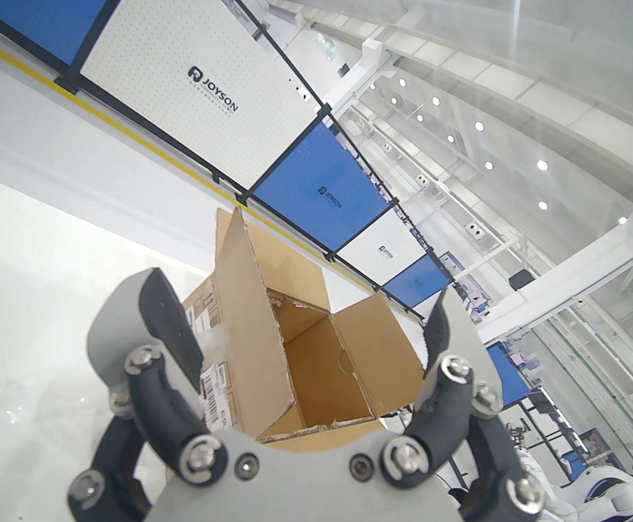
sensor-to-box at x=298, y=339 distance - 64 centimeters.
sensor-to-spot at x=256, y=135 distance - 237 centimeters.
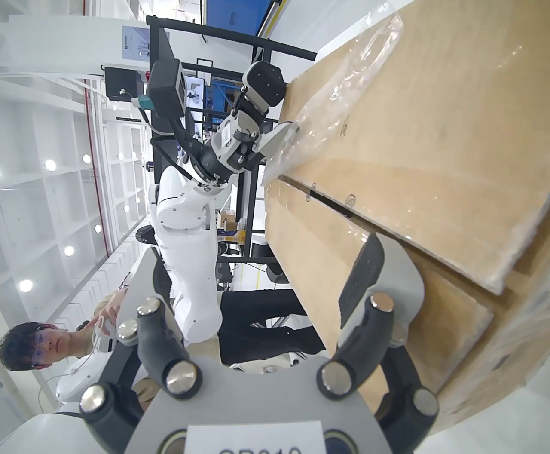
sensor-to-spot at x=234, y=405 distance - 6 centimeters.
sensor-to-box at x=407, y=128 distance - 9 centimeters.
